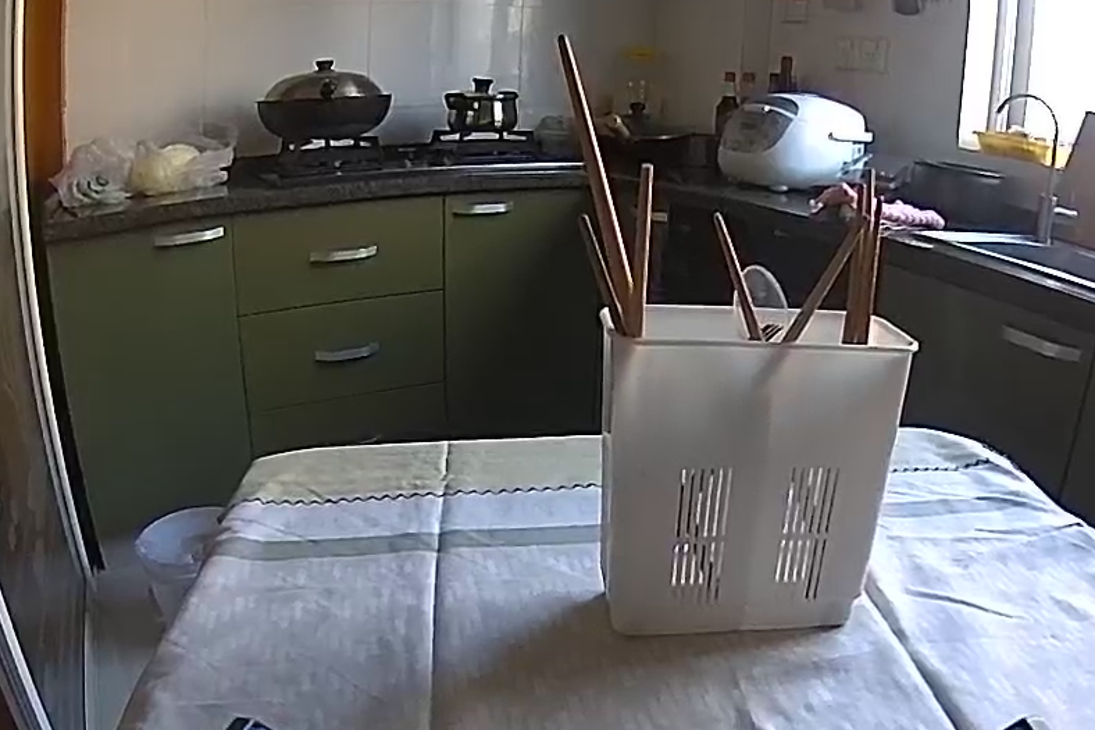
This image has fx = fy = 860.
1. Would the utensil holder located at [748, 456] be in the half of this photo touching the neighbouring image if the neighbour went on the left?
no
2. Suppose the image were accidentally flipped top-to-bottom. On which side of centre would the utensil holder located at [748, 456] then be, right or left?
right
